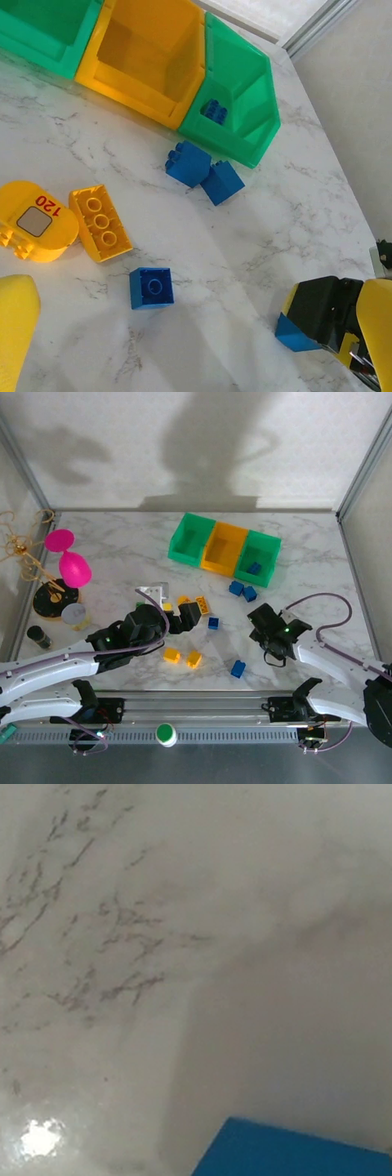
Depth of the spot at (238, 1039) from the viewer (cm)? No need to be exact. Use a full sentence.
The camera depth at the spot at (238, 1039) is 12 cm.
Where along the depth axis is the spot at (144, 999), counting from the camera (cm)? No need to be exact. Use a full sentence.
The image puts the spot at (144, 999) at a depth of 12 cm.
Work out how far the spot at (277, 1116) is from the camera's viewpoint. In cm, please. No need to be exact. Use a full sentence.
Judging by eye, the spot at (277, 1116) is 12 cm from the camera.
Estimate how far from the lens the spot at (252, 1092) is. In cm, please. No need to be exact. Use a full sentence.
The spot at (252, 1092) sits 12 cm from the camera.
